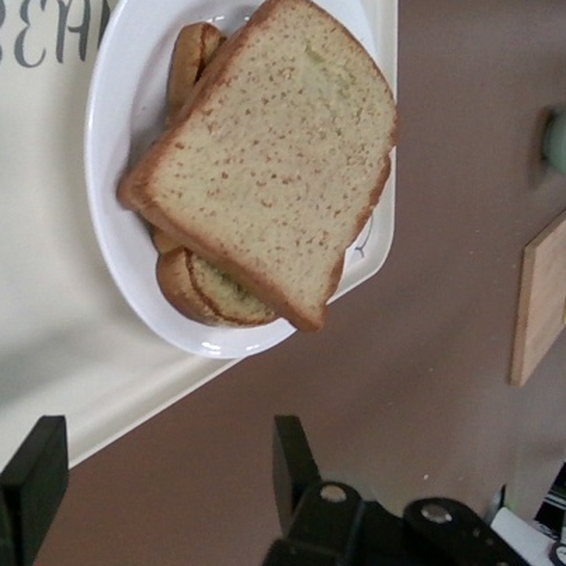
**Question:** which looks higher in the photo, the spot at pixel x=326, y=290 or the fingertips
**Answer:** The spot at pixel x=326, y=290

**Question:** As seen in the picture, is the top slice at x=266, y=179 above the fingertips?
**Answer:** Yes

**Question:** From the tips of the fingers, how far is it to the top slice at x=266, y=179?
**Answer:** Around 12.6 centimetres

